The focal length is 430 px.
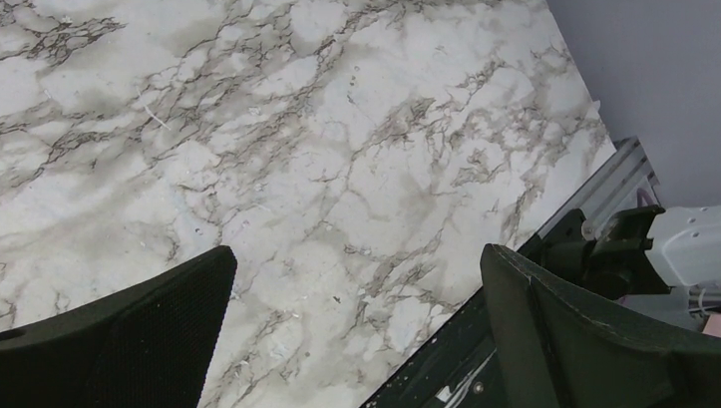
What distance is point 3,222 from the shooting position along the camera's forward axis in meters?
0.291

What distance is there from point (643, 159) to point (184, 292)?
2.556 ft

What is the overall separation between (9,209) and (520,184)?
1.645ft

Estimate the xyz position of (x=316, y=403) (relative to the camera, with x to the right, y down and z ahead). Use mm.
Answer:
(-37, 171, 373)

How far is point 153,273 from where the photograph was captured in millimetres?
329

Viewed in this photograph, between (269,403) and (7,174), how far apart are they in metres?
0.251

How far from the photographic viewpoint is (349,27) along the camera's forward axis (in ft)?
1.470

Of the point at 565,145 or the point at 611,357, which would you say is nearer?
the point at 611,357

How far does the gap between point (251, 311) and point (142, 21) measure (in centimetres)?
25.1

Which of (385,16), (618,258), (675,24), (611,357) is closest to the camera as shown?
(611,357)

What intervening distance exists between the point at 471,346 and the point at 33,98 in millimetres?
445

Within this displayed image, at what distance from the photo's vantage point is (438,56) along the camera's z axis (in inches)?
19.84

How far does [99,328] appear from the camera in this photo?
3.13 inches

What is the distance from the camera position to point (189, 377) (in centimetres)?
11.4

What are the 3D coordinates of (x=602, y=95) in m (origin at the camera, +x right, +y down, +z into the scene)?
(0.397, -0.178, 0.685)

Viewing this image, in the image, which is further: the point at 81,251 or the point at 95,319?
the point at 81,251

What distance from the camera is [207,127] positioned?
1.194ft

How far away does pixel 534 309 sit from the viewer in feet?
0.338

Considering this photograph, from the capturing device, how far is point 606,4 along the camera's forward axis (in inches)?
24.10

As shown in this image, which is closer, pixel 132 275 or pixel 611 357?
pixel 611 357

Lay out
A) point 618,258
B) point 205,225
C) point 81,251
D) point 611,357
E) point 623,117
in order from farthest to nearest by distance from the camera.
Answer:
point 623,117
point 618,258
point 205,225
point 81,251
point 611,357

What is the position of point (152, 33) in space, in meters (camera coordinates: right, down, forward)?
(-0.168, -0.138, 0.353)

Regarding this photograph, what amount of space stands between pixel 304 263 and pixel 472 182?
22.6 cm
